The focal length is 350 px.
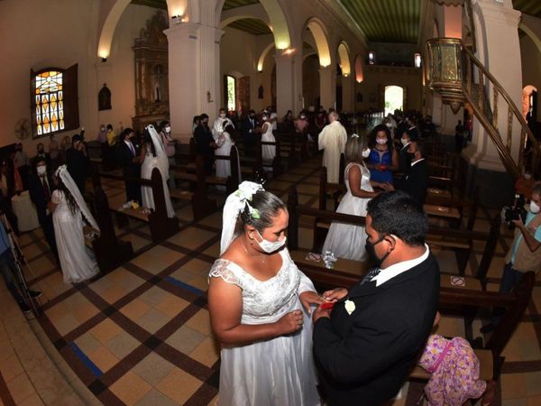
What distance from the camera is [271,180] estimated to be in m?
9.77

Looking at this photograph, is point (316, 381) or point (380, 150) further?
point (380, 150)

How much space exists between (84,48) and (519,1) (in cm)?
1572

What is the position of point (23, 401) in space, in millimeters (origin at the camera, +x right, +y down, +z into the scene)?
(-2107, 1691, 2982)

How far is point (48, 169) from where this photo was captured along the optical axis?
5.43 metres

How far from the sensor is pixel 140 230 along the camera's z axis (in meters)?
6.64

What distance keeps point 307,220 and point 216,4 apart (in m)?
7.19

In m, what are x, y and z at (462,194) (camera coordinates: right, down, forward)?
(3.68, -0.16, 6.71)

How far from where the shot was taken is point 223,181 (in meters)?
7.55

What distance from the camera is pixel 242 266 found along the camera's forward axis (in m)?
1.97

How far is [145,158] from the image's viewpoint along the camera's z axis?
6.76 meters

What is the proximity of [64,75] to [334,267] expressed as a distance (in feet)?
43.2

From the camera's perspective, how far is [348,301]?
1.71m

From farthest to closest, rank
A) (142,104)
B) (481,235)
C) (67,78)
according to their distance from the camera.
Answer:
1. (142,104)
2. (67,78)
3. (481,235)

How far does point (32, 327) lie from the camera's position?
3965 millimetres

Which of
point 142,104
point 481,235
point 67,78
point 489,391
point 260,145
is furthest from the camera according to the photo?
point 142,104

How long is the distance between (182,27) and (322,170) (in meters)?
6.64

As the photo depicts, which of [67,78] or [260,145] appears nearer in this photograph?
[260,145]

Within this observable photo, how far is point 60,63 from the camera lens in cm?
1249

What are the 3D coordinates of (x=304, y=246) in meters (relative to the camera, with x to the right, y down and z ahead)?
(0.55, 0.71, 5.67)

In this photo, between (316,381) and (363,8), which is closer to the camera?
(316,381)

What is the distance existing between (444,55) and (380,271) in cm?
656

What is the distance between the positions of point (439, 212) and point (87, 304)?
5248mm
